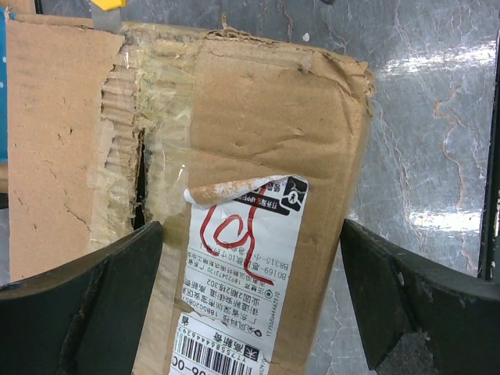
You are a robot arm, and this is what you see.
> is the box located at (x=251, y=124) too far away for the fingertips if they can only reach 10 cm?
no
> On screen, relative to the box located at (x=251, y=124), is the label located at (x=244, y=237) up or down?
down
